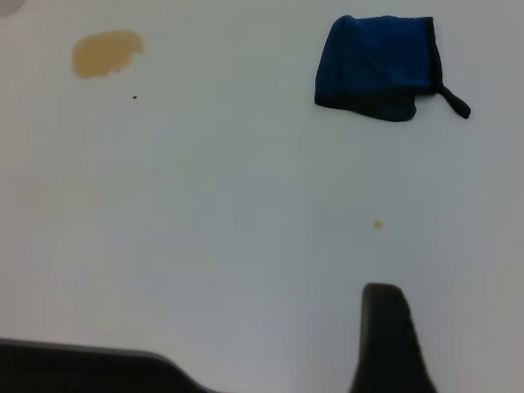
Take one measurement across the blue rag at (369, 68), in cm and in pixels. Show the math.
Real span ≈ 12.3 cm
Edges: (318, 68), (441, 68)
Apparent span = 441 - 318 = 123 px
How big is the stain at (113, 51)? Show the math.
Real span ≈ 7.2 cm
Edges: (72, 61), (142, 45)
Apparent span = sqrt((142 - 72)^2 + (61 - 45)^2) = 72 px
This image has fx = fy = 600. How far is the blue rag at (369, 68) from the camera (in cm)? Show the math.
Depth = focal length * real span / apparent span = 600 * 12.3 / 123 = 60.0 cm
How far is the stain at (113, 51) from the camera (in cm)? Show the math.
Depth = focal length * real span / apparent span = 600 * 7.2 / 72 = 60.0 cm
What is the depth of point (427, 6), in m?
0.661
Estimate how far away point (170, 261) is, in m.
0.497
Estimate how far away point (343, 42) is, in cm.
61.9
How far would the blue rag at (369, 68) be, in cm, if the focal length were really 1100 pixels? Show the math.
Depth = focal length * real span / apparent span = 1100 * 12.3 / 123 = 110.0 cm
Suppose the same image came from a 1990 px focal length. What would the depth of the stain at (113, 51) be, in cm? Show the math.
Depth = focal length * real span / apparent span = 1990 * 7.2 / 72 = 199.0 cm
